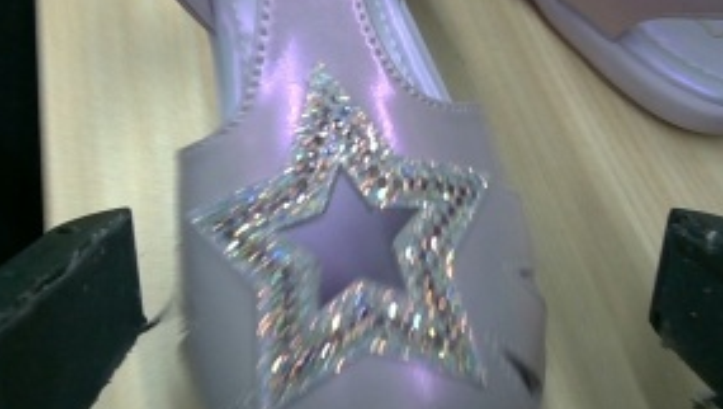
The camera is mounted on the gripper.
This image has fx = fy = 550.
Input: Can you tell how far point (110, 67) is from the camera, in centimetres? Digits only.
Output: 15.4
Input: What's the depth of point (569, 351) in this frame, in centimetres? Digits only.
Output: 12.5
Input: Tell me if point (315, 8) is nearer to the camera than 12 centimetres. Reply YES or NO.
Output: YES
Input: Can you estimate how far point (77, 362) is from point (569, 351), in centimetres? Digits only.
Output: 10.0
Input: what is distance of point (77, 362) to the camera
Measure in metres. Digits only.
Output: 0.072
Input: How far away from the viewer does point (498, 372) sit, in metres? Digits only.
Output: 0.083
